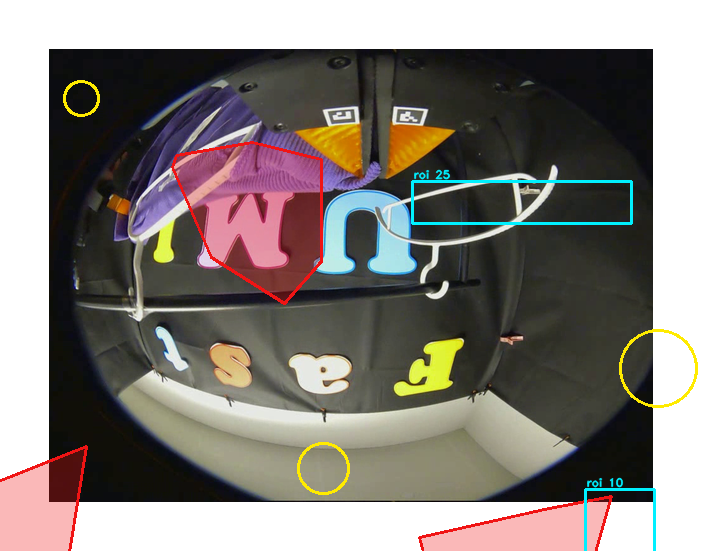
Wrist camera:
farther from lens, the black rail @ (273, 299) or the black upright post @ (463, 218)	The black upright post
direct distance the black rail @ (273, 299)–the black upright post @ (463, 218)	35 centimetres
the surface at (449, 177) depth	59 centimetres
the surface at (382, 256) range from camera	62 centimetres
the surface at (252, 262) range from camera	60 centimetres
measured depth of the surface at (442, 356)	69 centimetres
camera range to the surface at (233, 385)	67 centimetres
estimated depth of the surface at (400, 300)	65 centimetres
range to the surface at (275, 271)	61 centimetres
